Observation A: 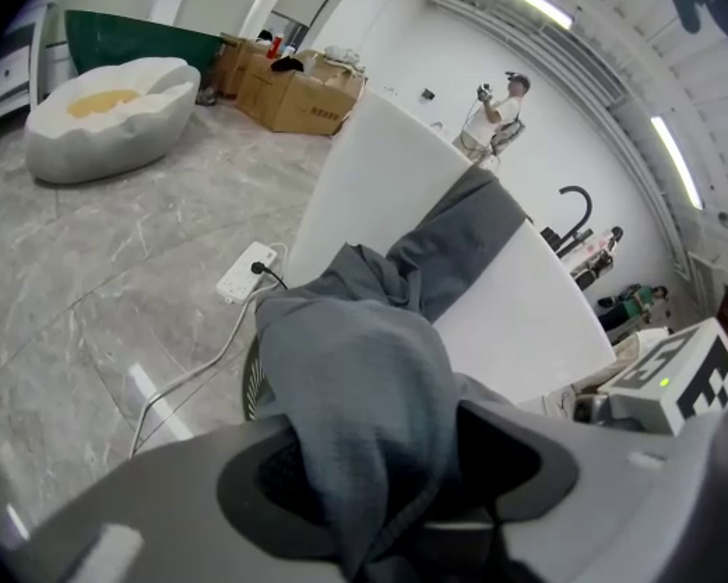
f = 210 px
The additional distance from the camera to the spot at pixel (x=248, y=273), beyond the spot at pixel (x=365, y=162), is 24 centimeters.
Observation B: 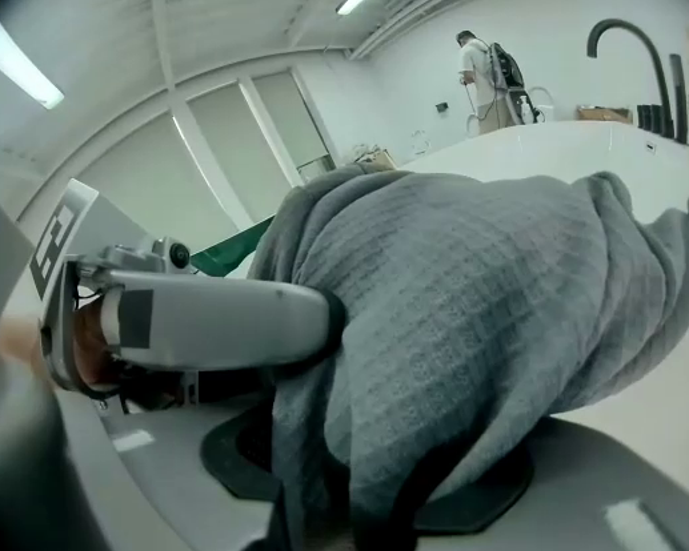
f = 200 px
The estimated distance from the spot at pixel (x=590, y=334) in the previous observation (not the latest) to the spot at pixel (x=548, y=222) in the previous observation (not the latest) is 354 centimeters.
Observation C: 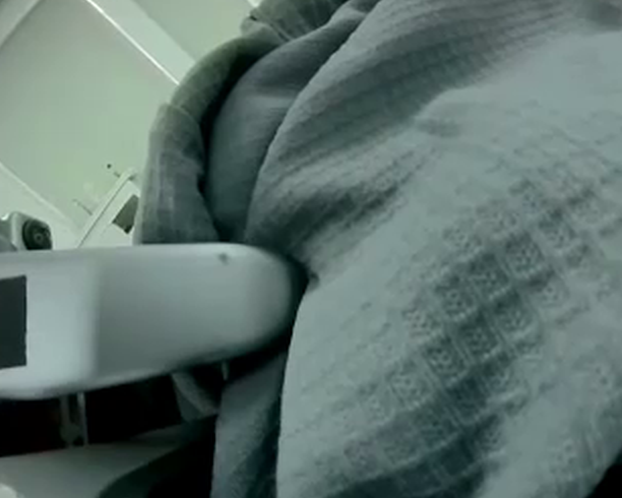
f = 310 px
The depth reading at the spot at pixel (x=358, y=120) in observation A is 32 centimeters.
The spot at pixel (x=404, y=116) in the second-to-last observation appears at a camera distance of 305 centimeters.
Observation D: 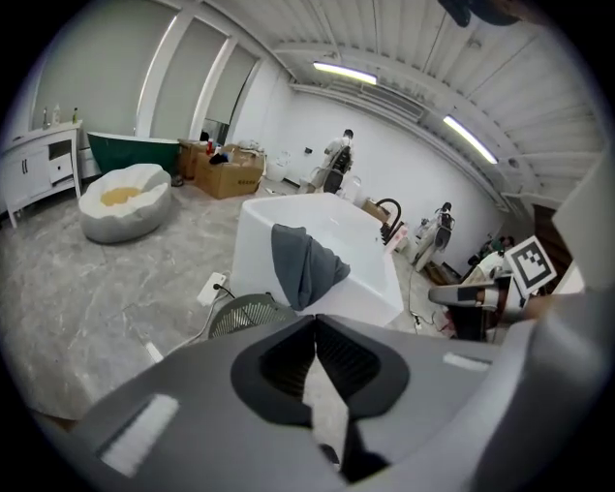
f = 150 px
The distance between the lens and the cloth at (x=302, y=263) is 40 centimeters.
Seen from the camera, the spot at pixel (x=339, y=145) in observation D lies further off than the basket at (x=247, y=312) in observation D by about 146 centimeters.
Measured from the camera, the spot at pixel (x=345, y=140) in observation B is 293 centimeters away.
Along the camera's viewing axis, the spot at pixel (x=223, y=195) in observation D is 163 centimeters out.
